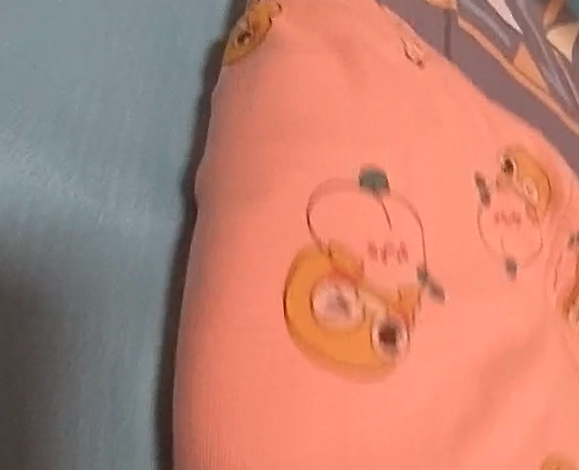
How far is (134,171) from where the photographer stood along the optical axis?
124 mm

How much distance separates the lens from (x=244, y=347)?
10.2cm

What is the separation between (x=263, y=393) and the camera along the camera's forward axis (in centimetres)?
9.9

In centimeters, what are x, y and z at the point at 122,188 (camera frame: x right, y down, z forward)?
(-3.7, -1.2, 12.1)

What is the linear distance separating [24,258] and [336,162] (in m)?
0.069

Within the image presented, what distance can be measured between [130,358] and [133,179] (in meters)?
0.040

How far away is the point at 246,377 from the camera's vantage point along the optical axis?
0.100 m

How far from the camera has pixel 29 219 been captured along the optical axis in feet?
0.346

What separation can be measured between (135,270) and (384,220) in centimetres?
5.6

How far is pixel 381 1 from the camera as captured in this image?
0.220m

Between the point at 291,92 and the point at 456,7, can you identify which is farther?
the point at 456,7

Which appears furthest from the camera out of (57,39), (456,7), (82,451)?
(456,7)

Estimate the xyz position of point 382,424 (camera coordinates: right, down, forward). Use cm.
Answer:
(1.8, 3.8, 10.6)

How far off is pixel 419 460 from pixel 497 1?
0.292m

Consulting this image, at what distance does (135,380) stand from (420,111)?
9.9 centimetres

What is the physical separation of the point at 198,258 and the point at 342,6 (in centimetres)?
7.9

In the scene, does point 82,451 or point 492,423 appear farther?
point 492,423

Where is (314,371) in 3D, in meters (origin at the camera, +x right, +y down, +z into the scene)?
(0.004, 0.026, 0.103)

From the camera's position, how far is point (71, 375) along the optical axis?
0.099m

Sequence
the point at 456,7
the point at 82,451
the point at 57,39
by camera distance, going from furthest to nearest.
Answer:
the point at 456,7 → the point at 57,39 → the point at 82,451

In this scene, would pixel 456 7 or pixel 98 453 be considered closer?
pixel 98 453

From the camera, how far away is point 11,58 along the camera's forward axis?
11.2 centimetres

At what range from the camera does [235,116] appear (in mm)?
125
